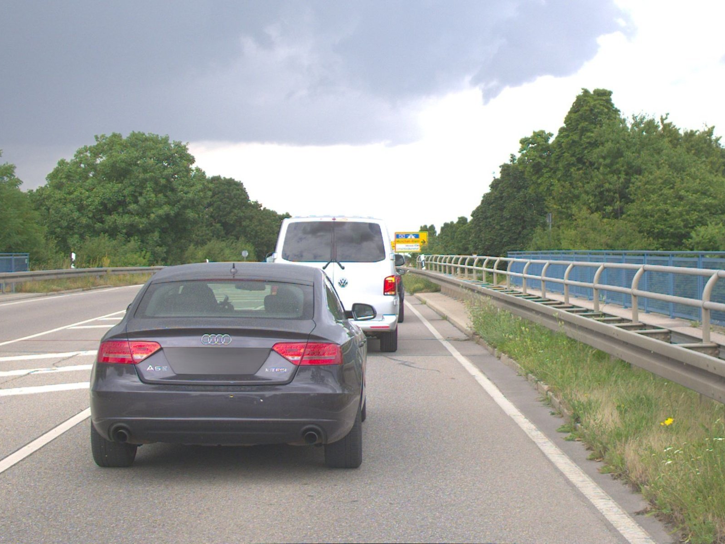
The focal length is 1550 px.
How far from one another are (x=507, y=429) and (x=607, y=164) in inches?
1832

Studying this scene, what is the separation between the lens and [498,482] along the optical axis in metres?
10.2

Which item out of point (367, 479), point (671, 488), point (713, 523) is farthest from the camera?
point (367, 479)

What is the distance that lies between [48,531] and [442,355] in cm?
1371

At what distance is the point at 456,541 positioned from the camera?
812cm

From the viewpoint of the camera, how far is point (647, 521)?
28.5ft

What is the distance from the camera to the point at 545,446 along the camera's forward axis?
39.4ft

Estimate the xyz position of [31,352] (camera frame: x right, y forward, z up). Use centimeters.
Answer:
(-462, 2175, -113)

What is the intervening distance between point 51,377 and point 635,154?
139ft

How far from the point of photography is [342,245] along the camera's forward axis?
21.7 metres

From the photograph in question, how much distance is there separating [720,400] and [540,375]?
21.7ft

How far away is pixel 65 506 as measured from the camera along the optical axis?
30.2ft

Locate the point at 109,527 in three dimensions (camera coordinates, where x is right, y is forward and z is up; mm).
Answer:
(-1371, 8426, -1373)

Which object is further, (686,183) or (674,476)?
(686,183)

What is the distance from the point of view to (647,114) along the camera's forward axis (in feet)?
186

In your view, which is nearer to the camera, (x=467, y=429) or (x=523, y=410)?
(x=467, y=429)

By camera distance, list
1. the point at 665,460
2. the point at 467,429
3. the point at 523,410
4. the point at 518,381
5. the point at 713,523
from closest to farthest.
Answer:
the point at 713,523, the point at 665,460, the point at 467,429, the point at 523,410, the point at 518,381

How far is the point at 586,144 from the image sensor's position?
5857 cm

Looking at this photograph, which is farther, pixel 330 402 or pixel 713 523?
pixel 330 402

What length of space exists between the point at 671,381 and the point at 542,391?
270 centimetres

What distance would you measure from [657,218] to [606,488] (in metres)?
44.2

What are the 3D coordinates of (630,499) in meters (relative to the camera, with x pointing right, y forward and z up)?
(1.64, 9.48, -1.38)

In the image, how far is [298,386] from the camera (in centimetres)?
961
